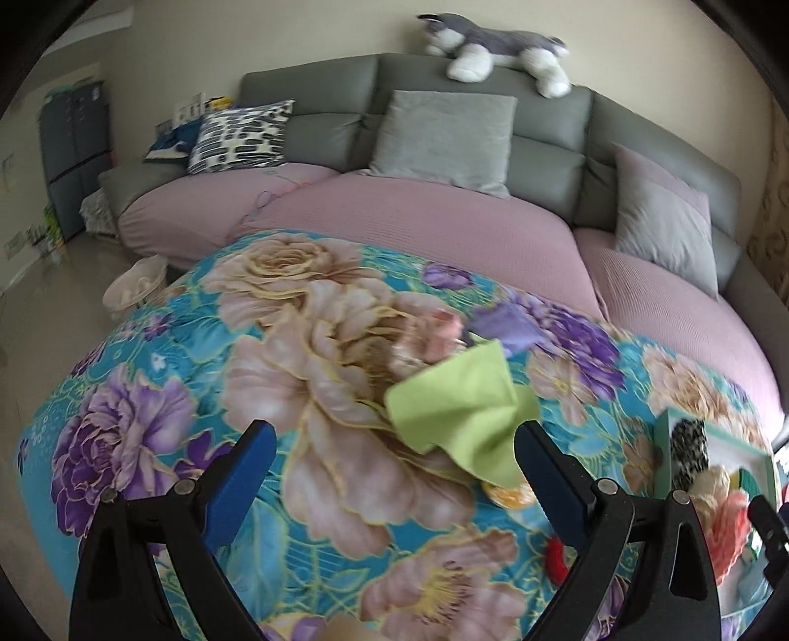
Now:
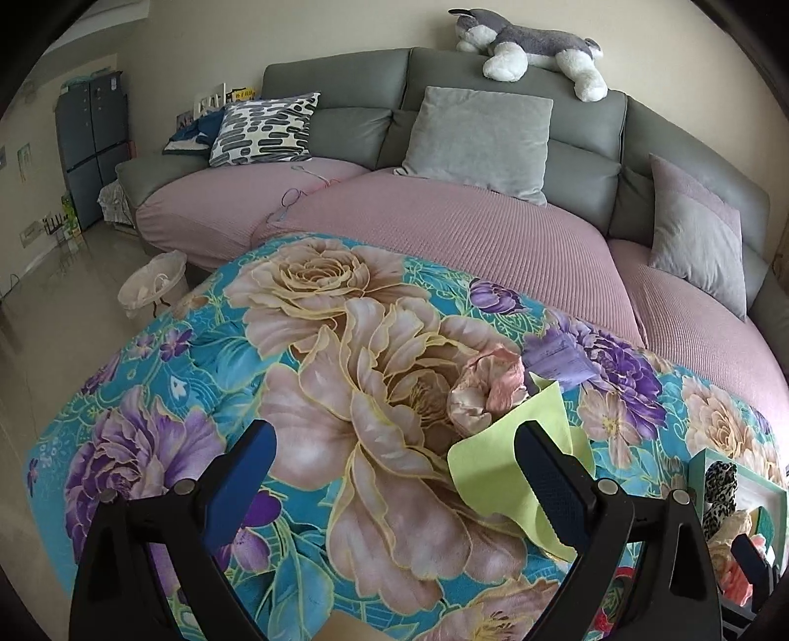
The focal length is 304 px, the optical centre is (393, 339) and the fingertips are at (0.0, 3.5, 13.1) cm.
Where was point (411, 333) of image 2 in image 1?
[364, 307]
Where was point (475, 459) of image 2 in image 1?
[415, 405]
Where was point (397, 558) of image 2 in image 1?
[347, 503]
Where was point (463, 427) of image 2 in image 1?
[401, 376]
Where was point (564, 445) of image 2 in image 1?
[508, 397]
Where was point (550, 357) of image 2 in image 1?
[495, 323]
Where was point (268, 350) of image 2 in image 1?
[236, 325]
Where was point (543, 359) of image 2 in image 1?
[489, 325]
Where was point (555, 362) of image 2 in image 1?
[501, 327]
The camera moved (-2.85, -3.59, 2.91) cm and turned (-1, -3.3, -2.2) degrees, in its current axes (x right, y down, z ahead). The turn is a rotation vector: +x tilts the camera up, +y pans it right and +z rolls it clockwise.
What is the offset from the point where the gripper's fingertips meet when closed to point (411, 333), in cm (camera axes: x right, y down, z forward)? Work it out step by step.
In image 1: (364, 307)
Lens distortion: small
With the camera's turn undone = (364, 307) rotated by (1, 3.3, 2.2) degrees = (383, 301)
Disparity in y = 301 - 333 = -32 px
Pixels from centre = 301 - 339 = -38 px
Depth = (focal length * move down - pixels from centre * move ahead) / disparity = (304 * (-3.59) - (-38) * 2.91) / (-32) = (-1091.36 - (-110.58)) / (-32) = -980.78 / (-32) = 30.6 cm
Right of the camera = (x - centre x) * depth / focal length = (411 - 393) * 30.6 / 304 = 1.8 cm
Down from the camera = (y - centre y) * depth / focal length = (333 - 339) * 30.6 / 304 = -0.6 cm
Offset = (right, down, depth) - fingertips = (1.8, -0.6, 30.6) - (0.0, 3.5, 13.1) = (1.8, -4.1, 17.5) cm
Is that point where the fingertips would close? no
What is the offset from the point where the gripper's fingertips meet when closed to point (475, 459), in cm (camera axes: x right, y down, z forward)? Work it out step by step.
In image 1: (415, 405)
Lens distortion: too large to triangulate
Depth by eye ~ 18.0 cm
Right of the camera ~ 5.3 cm
Down from the camera ~ 7.7 cm
Offset = (right, down, depth) - fingertips = (5.3, 7.7, 18.0) - (0.0, 3.5, 13.1) = (5.3, 4.2, 4.9) cm
Is that point where the fingertips would close? no
